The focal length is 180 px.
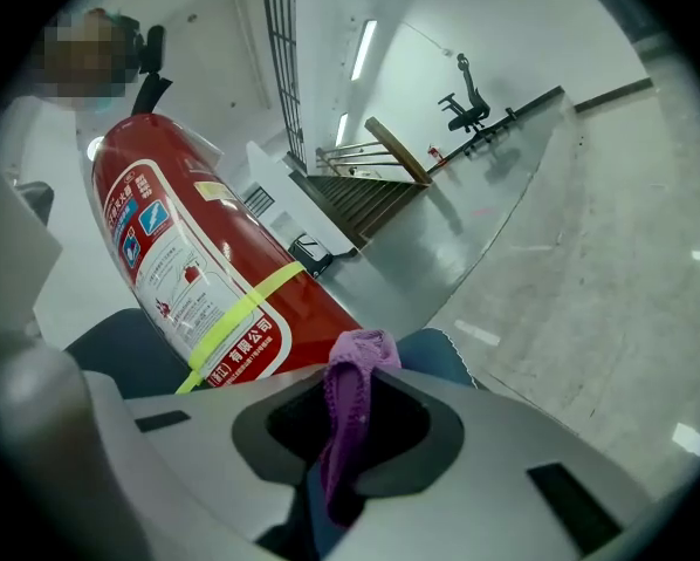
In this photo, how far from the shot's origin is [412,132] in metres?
2.65

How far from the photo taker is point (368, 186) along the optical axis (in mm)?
2859

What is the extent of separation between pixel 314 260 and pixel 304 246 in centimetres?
40.2

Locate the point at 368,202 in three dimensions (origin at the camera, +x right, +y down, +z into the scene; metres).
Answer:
(0.275, -1.208, 2.576)

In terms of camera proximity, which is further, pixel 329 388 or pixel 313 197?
pixel 313 197

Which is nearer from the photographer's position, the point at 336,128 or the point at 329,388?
the point at 329,388

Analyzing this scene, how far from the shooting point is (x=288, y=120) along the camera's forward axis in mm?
3330

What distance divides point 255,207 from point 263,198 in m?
0.41

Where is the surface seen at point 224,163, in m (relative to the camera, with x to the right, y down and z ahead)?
(-4.045, -3.723, 4.360)

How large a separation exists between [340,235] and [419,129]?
2625 millimetres

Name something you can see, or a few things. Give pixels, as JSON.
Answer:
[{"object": "bunched purple knitted cloth", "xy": [355, 383]}]

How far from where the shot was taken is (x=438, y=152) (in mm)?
2596

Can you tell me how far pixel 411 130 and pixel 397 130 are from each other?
14.00 inches

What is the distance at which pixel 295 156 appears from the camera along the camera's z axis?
194.94 inches

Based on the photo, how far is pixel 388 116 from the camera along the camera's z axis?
2672 millimetres

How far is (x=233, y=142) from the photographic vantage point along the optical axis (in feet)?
13.57

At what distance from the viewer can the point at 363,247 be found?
6.680ft
